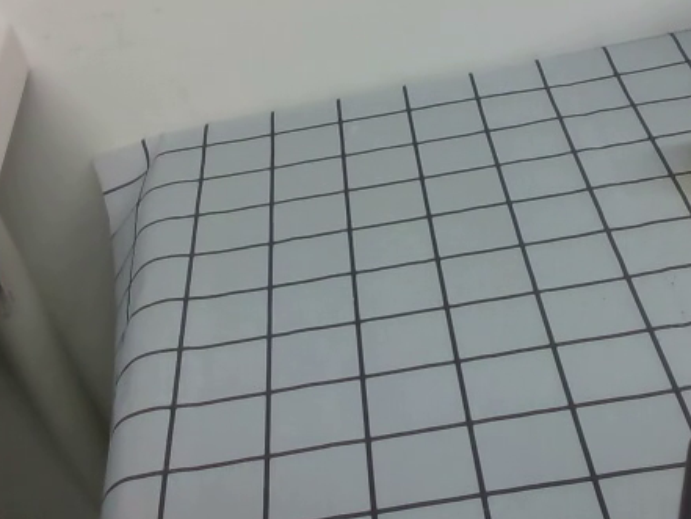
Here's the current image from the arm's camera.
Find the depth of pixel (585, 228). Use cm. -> Somewhere near 54.8 centimetres.
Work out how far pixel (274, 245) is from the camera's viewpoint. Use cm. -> Estimated at 58.8 centimetres.
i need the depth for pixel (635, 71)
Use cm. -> Looks like 66.8 centimetres.
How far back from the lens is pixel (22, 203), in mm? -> Roughly 753 millimetres.
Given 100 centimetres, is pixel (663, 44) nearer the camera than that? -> yep
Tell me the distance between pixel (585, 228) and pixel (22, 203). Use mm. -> roughly 439 millimetres
